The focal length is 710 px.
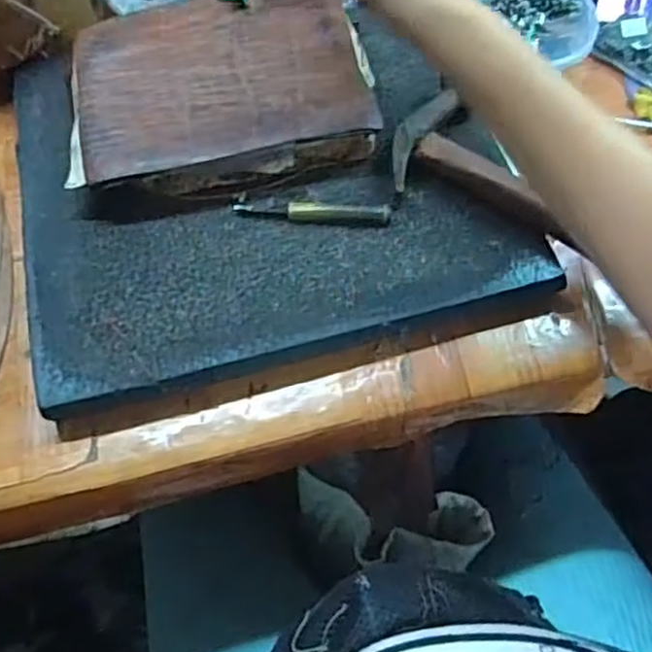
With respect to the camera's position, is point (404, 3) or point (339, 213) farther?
point (339, 213)

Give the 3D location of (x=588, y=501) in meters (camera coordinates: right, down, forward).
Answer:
(0.252, 0.166, 0.682)

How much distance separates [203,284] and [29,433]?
139 millimetres

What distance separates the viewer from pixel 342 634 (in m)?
0.465

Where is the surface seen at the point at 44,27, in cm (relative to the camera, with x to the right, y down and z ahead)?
(-21.2, -22.7, 52.7)

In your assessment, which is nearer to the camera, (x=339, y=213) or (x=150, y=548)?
(x=339, y=213)

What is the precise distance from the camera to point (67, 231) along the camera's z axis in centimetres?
47.9

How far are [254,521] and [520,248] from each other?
42.8 centimetres

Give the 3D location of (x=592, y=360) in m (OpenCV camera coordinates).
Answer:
(0.180, 0.022, 0.472)

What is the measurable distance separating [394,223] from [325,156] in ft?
0.224

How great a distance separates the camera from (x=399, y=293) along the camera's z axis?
457 mm

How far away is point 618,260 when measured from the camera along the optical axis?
0.350m

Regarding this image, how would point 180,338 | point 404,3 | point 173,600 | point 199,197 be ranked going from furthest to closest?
point 173,600
point 199,197
point 180,338
point 404,3

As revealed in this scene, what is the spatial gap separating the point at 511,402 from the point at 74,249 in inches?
12.16

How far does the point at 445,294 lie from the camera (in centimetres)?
46.2

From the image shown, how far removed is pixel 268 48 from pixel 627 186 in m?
0.284

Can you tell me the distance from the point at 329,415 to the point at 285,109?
0.208 metres

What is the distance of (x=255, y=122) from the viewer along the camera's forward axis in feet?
1.541

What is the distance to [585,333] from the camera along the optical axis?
1.553ft

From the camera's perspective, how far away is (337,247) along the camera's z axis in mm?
473

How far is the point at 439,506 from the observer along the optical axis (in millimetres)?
649

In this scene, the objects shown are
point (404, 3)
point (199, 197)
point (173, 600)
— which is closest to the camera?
point (404, 3)

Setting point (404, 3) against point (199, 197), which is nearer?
point (404, 3)
